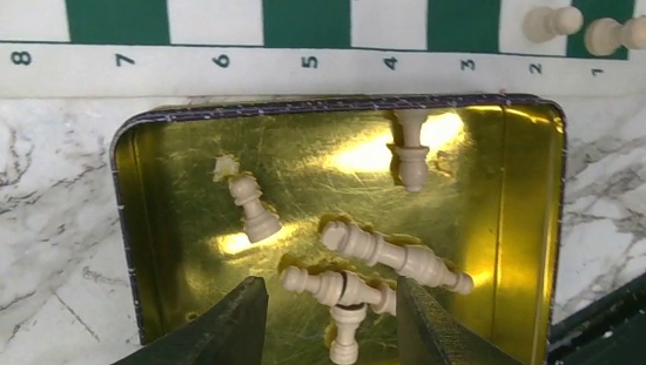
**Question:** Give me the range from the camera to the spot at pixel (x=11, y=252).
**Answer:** 0.219 m

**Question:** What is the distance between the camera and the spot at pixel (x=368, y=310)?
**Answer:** 0.252 m

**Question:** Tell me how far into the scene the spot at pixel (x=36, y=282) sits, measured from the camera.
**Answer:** 0.223 m

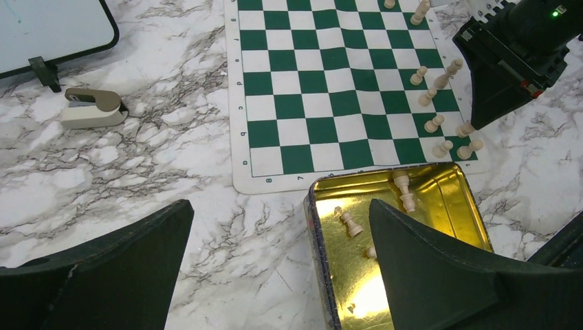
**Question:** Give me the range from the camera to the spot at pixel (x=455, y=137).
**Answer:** 0.399 m

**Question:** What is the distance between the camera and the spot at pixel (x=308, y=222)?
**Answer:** 0.322 m

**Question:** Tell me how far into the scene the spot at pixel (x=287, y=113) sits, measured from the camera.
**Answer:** 0.381 m

